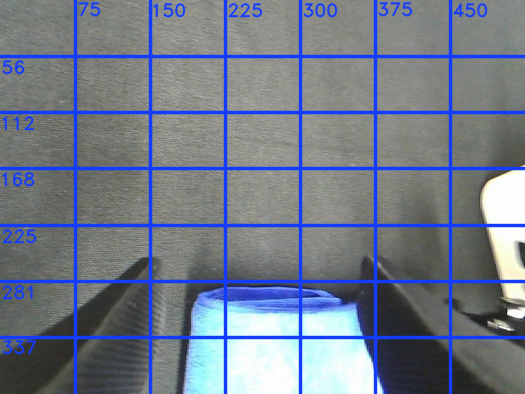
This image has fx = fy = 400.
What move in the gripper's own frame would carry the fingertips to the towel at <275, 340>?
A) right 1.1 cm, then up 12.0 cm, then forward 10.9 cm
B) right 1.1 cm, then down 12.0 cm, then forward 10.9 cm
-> B) right 1.1 cm, then down 12.0 cm, then forward 10.9 cm
